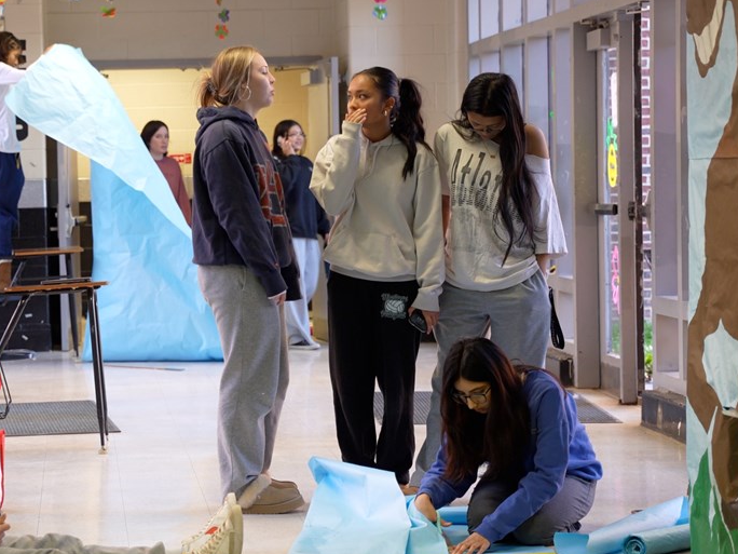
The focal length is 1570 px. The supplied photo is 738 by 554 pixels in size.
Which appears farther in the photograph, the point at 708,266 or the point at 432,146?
the point at 432,146

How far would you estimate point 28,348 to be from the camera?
10729 mm

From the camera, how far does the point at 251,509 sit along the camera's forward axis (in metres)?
5.21

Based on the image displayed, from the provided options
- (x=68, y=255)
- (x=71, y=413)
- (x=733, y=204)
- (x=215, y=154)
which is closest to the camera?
(x=733, y=204)

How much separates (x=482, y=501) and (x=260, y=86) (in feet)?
5.07

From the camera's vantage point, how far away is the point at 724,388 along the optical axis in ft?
13.8

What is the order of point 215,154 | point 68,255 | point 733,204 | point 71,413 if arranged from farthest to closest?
point 68,255 > point 71,413 > point 215,154 > point 733,204

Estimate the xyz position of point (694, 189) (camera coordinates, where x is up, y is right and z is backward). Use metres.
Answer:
(0.24, 0.89, -4.42)

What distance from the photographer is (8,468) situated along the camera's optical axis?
6.09 m

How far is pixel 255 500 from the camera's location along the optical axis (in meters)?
5.19

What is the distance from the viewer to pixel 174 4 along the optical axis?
12.1 meters

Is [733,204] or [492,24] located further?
[492,24]

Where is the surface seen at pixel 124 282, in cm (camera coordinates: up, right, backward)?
(-3, -155, -986)

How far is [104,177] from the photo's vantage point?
976 cm

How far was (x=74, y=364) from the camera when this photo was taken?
1001cm

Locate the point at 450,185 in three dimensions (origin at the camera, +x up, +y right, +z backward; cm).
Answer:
(31, 27, -534)

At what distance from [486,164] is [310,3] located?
7.21 meters

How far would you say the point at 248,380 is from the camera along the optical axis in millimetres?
5136

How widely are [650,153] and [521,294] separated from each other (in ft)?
9.26

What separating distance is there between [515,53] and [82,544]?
21.1ft

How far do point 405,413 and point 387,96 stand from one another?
108 centimetres

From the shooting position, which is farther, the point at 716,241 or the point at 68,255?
the point at 68,255

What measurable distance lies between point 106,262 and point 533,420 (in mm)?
5662
